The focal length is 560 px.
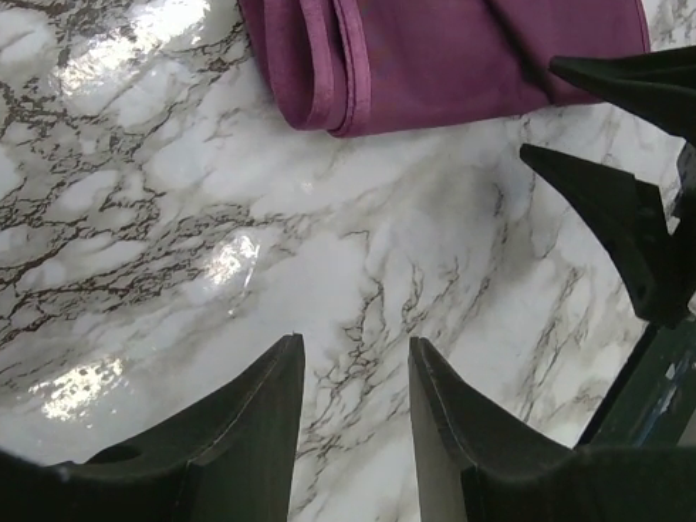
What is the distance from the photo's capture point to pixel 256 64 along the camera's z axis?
0.227 metres

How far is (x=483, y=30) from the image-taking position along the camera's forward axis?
0.895 ft

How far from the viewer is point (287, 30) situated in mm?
213

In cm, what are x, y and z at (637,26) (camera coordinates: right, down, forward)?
(18.0, -14.6, 33.8)

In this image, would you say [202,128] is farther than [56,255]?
Yes

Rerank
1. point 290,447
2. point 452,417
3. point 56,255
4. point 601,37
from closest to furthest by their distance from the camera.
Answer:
point 452,417 → point 290,447 → point 56,255 → point 601,37

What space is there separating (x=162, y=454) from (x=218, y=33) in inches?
7.24

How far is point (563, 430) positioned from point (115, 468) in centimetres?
38.5

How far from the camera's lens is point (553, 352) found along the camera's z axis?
0.373 m

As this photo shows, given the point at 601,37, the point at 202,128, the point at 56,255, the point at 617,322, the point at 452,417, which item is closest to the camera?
the point at 452,417

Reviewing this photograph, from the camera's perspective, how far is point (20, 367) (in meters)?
0.186

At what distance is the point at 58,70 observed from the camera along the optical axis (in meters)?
0.187

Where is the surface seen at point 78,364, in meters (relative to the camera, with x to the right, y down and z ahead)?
(-0.093, 0.036, 0.196)

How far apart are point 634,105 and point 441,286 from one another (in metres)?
0.128

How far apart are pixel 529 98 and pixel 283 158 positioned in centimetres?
14.8

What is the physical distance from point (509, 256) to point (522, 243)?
1.5cm

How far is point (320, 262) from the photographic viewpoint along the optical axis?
0.830 ft

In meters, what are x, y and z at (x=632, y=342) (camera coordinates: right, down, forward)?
(0.235, 0.067, 0.444)

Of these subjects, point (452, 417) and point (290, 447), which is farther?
point (290, 447)

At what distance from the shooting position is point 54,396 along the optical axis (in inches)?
7.56

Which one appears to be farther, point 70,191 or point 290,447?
point 70,191

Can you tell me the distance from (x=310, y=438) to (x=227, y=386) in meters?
0.162

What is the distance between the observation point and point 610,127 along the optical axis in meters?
0.394
